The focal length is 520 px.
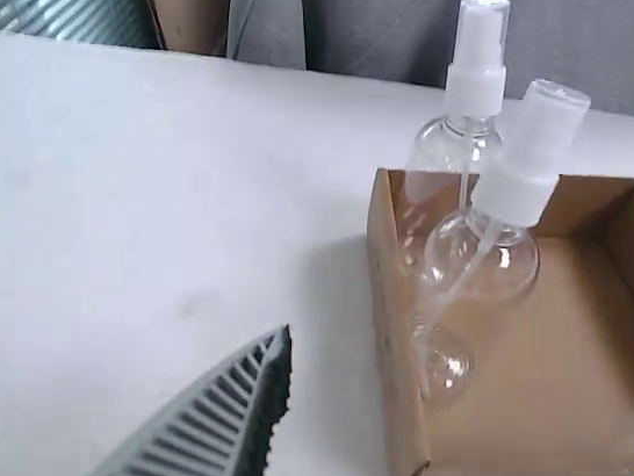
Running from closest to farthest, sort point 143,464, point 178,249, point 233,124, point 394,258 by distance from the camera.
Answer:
point 143,464 < point 394,258 < point 178,249 < point 233,124

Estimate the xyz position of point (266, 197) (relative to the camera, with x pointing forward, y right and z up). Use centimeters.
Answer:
(31.4, -3.0, 2.4)

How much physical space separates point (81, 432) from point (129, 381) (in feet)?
0.088

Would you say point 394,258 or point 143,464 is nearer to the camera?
point 143,464

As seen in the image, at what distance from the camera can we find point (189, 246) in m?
0.287

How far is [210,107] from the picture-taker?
36.7 cm

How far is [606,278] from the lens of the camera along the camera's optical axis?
0.961 feet

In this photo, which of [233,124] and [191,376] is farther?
[233,124]

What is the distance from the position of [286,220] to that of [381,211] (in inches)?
2.66

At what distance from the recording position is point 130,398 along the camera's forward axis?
0.234 metres

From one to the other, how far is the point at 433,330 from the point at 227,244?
0.120m

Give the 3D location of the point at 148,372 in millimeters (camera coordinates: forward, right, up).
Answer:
(242, -77, -61)

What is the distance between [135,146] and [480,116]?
0.218m

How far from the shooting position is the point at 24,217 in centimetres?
29.2

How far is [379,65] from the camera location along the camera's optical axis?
0.445m

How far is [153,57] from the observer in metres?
0.401

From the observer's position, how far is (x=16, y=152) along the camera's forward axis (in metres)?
0.323

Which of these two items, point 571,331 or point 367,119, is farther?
point 367,119

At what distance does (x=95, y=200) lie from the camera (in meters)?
0.304

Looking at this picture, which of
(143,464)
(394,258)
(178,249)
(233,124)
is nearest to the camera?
(143,464)

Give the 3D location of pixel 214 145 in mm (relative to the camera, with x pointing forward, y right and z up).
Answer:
(341, -67, 60)

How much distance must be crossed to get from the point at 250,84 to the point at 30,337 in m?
0.228

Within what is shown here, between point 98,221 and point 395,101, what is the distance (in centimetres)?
22.0
